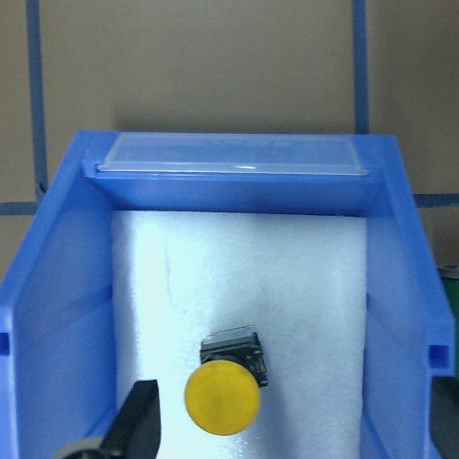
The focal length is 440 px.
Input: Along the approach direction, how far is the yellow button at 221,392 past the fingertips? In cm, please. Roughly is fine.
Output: 5 cm.
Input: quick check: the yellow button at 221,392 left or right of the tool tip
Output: Left.
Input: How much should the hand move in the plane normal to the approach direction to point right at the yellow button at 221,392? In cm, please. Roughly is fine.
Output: Left 3 cm, then down 3 cm.
